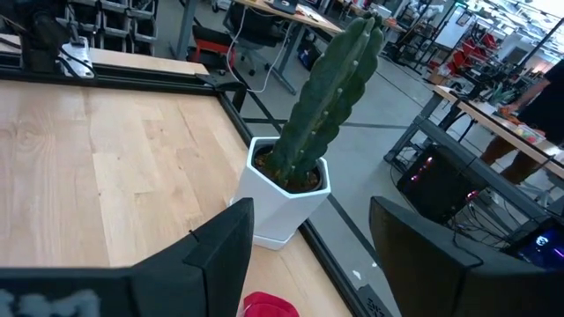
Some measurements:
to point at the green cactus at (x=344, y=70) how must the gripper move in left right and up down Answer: Right 2.3 inches / up 1.5 inches.
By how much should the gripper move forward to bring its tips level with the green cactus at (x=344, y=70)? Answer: 9.6 inches.
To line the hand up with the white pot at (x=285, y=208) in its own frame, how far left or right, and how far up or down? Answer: Left 0.3 inches / down 5.7 inches.
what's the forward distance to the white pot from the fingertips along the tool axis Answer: 9.9 inches.
